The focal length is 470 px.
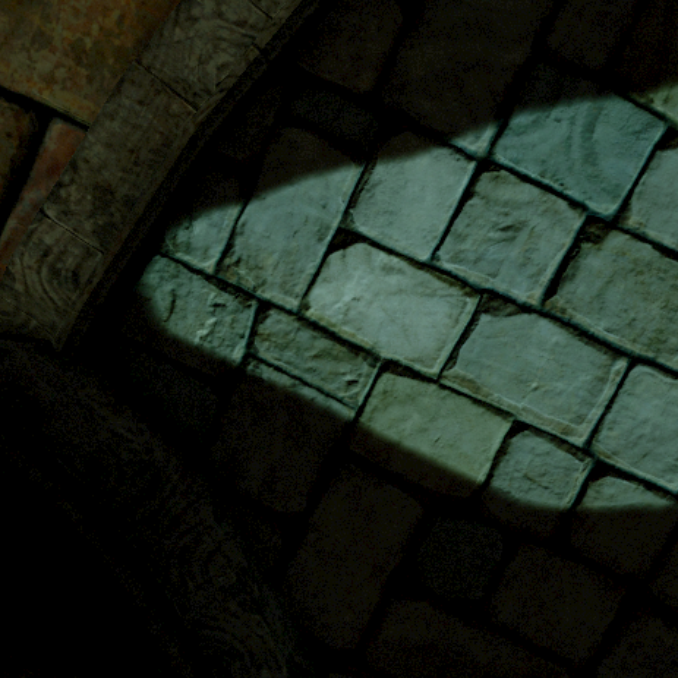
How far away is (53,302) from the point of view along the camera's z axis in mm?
1752

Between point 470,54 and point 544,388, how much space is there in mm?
1224

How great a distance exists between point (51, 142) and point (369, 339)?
1.36 m

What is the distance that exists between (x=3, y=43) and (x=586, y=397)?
2.47 meters

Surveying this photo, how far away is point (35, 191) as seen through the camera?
1.73 metres

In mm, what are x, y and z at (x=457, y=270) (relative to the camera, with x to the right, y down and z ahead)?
(434, -253, 1688)

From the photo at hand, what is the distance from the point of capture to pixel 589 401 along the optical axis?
5.57 ft

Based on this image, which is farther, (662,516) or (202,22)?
(662,516)

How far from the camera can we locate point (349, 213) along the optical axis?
171cm

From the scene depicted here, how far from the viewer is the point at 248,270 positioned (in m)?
1.76

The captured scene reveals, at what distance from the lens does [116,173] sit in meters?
1.67

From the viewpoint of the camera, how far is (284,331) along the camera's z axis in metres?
1.77

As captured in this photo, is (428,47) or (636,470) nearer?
(428,47)

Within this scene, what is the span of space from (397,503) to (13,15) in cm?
227

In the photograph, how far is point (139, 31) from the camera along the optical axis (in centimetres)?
163

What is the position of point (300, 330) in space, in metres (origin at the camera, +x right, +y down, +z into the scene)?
(-0.14, -0.04, 1.77)

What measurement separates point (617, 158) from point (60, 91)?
6.56 ft

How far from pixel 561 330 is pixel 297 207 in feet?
3.48

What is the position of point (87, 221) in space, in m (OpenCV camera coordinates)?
(-0.91, -0.43, 1.70)

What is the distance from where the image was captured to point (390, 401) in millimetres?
1771
